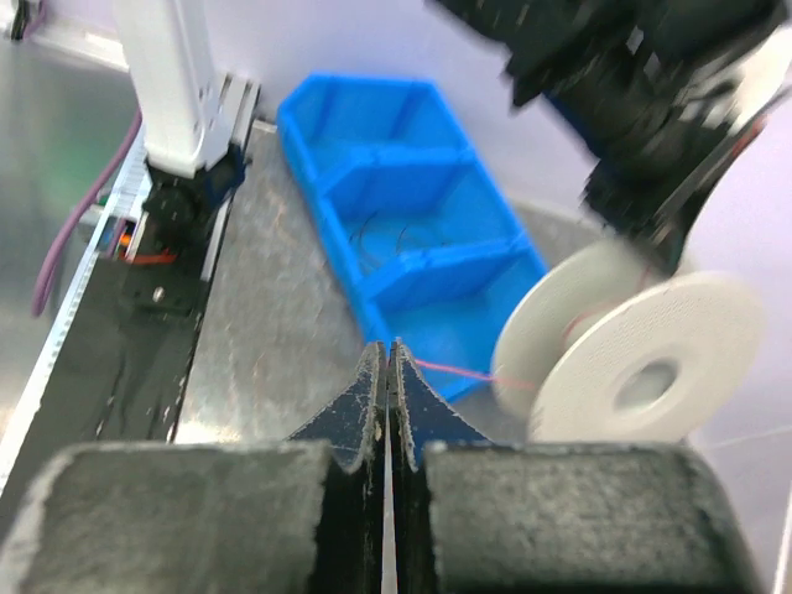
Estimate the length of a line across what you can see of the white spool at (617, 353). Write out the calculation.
Physical span ≈ 19.5 cm
Edge pixels: (510, 319), (734, 390)
Apparent span = √((734 - 510)² + (390 - 319)²) = 235 px
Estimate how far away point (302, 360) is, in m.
0.55
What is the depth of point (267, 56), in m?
0.70
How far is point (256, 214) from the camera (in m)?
0.62
